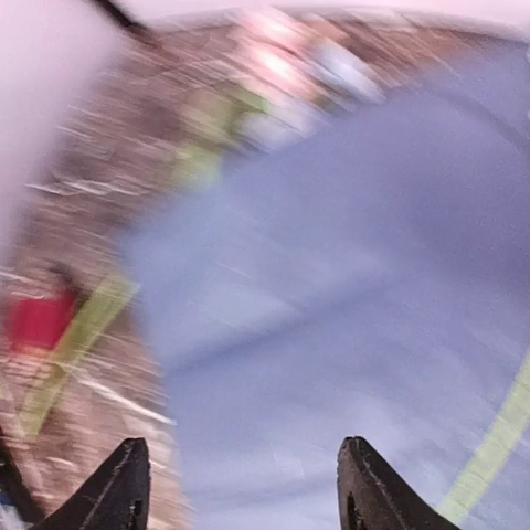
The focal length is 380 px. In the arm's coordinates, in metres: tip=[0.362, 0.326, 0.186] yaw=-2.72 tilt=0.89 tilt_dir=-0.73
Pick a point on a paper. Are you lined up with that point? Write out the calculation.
Paper: pixel (363, 298)
Going straight down, the gripper lands at: (361, 415)
Error right in the image ~ 0.008 m
Error up in the image ~ 0.085 m
Image right, in the arm's axes = (cos(yaw), sin(yaw)) = (cos(-2.72), sin(-2.72)) = (-0.912, -0.409)
Image up, in the arm's axes = (-sin(yaw), cos(yaw)) = (0.409, -0.912)
Move = error right * image right + error up * image up = 0.008 * (-0.912, -0.409) + 0.085 * (0.409, -0.912) = (0.027, -0.081) m
Goal = tip + move = (0.362, 0.326) + (0.027, -0.081) = (0.389, 0.245) m
Distance to move = sqrt(0.027**2 + (-0.081)**2) = 0.085 m
Lined up (within 0.02 m)? 0.085 >= 0.02, so no
